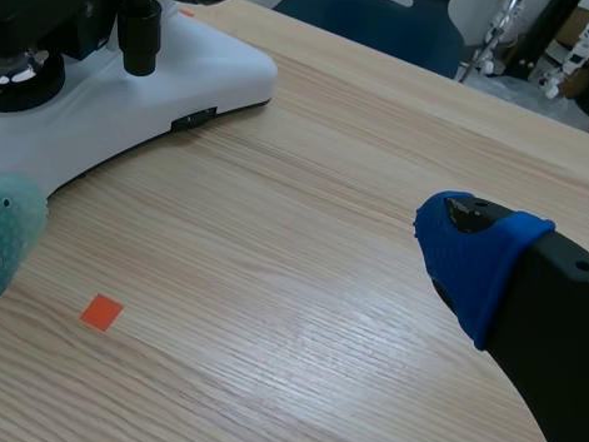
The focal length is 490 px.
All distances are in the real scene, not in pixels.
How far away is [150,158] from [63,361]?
166 mm

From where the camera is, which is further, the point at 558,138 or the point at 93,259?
the point at 558,138

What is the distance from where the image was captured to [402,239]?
1.287ft

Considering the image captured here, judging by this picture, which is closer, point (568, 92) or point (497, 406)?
point (497, 406)

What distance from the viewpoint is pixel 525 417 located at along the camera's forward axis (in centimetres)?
32.9

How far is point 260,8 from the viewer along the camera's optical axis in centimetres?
54.4

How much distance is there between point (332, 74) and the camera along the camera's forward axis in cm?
49.8

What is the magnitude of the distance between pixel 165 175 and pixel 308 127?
0.141 meters

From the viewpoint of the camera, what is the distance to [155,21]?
28.8 cm

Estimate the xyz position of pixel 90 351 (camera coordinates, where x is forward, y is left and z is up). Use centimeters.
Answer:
(28.6, 12.1, -7.7)

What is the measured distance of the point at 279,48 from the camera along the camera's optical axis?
0.505 m

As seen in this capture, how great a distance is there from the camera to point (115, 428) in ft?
0.874

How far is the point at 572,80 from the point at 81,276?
1.915 meters

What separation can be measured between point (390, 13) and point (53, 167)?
1.080 meters

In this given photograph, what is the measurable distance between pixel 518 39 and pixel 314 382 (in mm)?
1782

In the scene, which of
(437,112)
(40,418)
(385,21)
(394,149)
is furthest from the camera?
(385,21)

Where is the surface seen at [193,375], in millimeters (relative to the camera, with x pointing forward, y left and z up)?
(294, 61, -92)

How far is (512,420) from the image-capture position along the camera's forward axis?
0.326 m

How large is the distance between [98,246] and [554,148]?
44.3cm

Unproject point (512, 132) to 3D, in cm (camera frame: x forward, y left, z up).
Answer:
(50.5, -22.1, 9.1)

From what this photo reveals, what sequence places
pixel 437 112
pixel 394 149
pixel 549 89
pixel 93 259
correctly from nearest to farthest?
pixel 93 259
pixel 394 149
pixel 437 112
pixel 549 89

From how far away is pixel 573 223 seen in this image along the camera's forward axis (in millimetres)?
448

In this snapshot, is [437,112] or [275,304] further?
[437,112]
